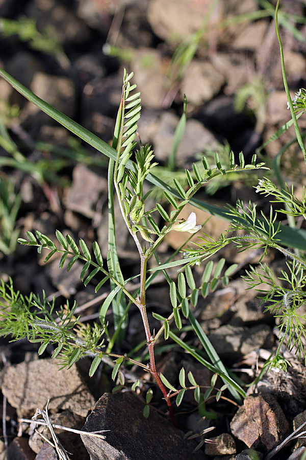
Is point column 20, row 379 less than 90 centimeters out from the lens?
yes
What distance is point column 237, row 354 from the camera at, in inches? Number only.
14.3
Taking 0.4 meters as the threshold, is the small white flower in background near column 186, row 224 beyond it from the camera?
no
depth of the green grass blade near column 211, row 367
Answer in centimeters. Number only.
32.1
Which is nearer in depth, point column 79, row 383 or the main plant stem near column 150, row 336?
main plant stem near column 150, row 336
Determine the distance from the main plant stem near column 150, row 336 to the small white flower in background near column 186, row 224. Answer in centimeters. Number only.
7.2
